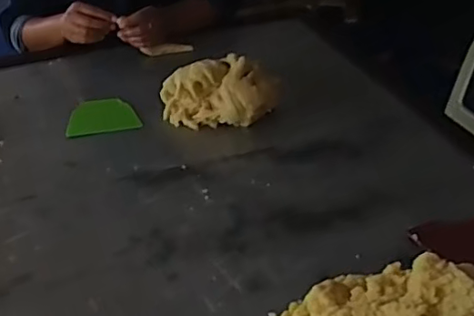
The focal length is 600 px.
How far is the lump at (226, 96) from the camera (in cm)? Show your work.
Edges: (159, 94), (277, 89)
Real span ≈ 20.1 cm
Span in the image = √((277 - 159)² + (94 - 89)²) = 118 px
Distance from the camera = focal length × real span / span in the image = 600 × 20.1 / 118 = 102.2 cm
